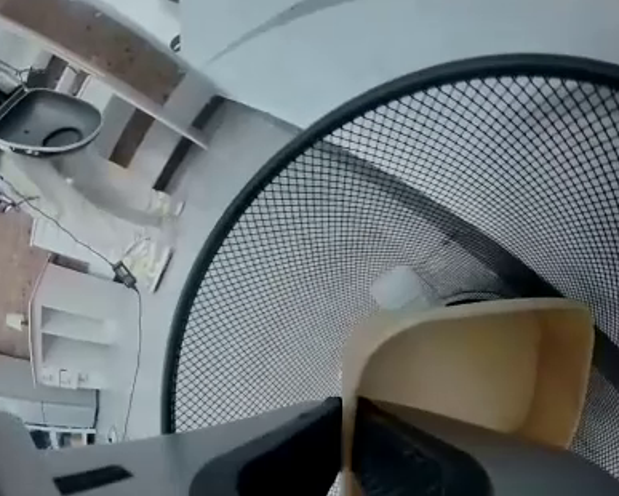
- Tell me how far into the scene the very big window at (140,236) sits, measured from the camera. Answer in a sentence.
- I can't see the very big window here.
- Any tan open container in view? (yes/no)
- yes
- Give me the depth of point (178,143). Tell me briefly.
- Roughly 172.4 centimetres.
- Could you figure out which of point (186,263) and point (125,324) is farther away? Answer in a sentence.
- My answer is point (125,324).
